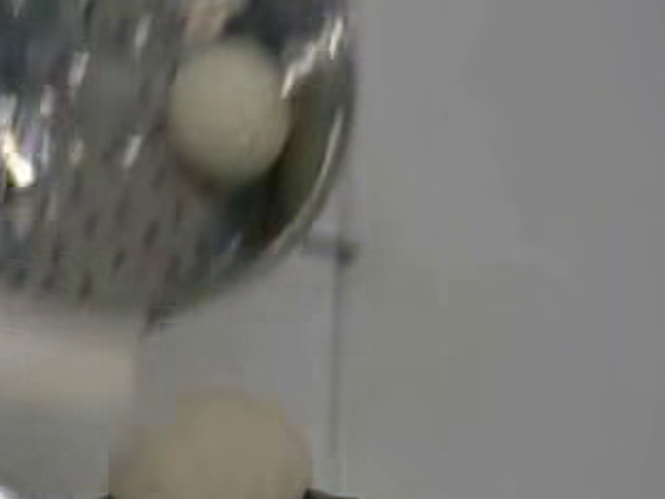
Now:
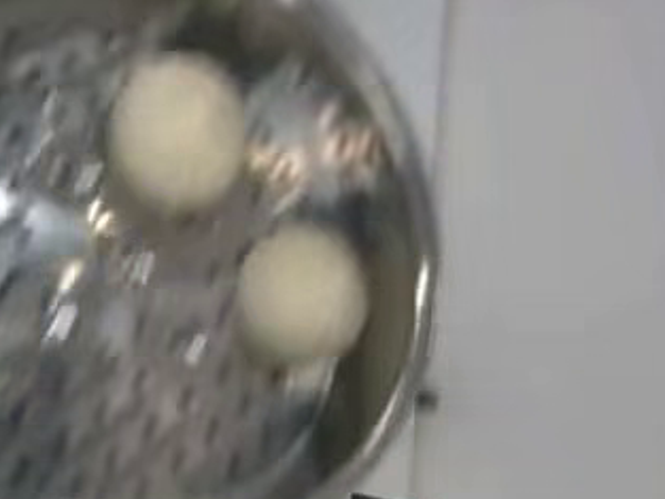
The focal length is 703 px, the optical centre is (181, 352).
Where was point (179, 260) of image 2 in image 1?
[114, 73]
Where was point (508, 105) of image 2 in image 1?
out of view
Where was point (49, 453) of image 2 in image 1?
out of view
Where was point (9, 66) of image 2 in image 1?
out of view
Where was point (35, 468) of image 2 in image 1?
out of view
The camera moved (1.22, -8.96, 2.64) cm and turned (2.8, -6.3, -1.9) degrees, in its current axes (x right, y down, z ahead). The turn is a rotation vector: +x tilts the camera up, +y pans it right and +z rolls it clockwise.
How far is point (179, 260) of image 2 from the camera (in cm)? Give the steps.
In image 1: (114, 73)
Lens distortion: small
With the camera's turn undone = (114, 73) rotated by (-2.8, 6.3, 1.9) degrees = (201, 112)
Disparity in y = 112 − 260 = -148 px
Pixels from centre = 112 − 352 = -240 px
Depth = (focal length × move down − pixels from centre × move ahead) / disparity = (703 × (-8.96) − (-240) × 2.64) / (-148) = (-6298.88 − (-633.6)) / (-148) = -5665.28 / (-148) = 38.3 cm
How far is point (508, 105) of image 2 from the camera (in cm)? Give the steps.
In image 1: out of view, so can't triangulate
Estimated depth ≈ 59.9 cm
